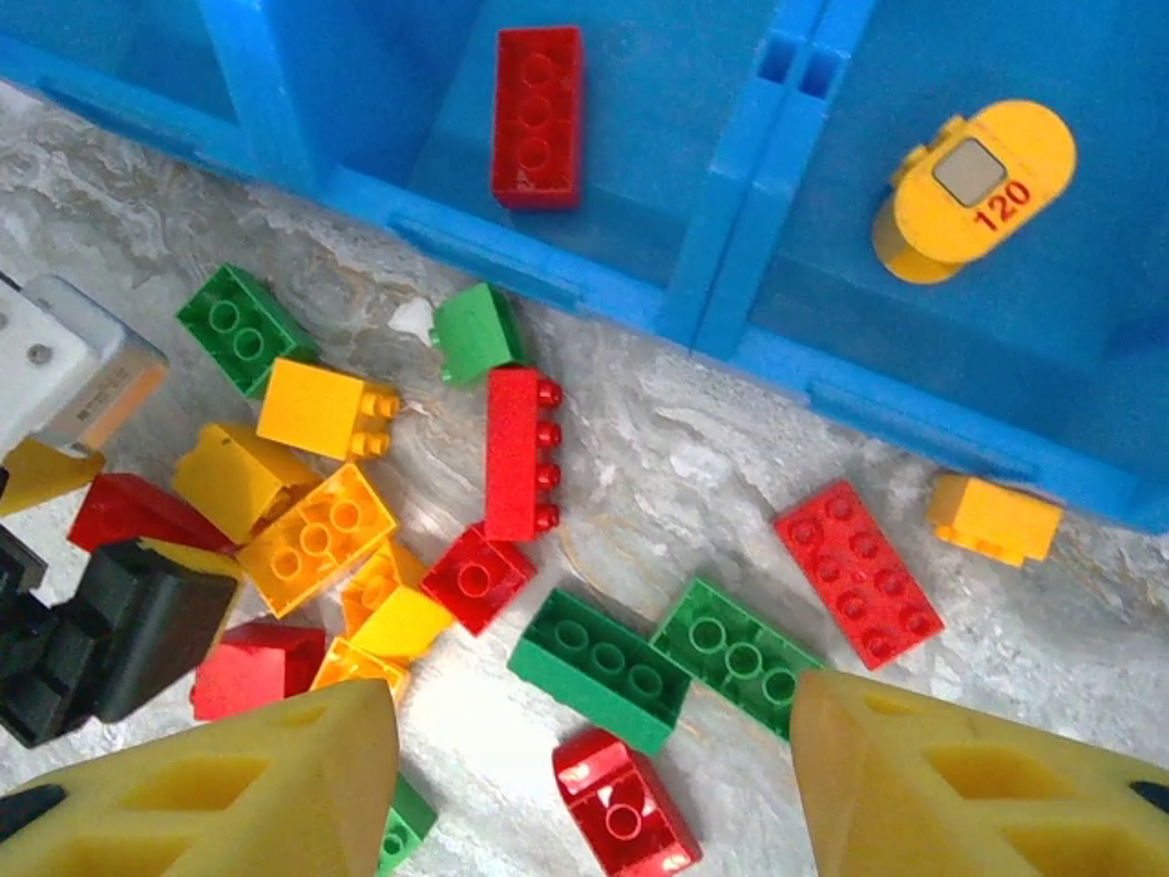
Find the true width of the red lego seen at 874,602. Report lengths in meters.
Close to 0.031 m.
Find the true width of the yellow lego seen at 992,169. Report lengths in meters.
Close to 0.041 m.
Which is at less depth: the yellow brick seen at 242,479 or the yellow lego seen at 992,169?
Closer: the yellow lego
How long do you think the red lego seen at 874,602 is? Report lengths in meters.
Estimated 0.064 m.
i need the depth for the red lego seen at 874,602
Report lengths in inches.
10.2 in.
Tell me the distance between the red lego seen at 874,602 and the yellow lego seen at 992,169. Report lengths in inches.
Roughly 6.1 in.
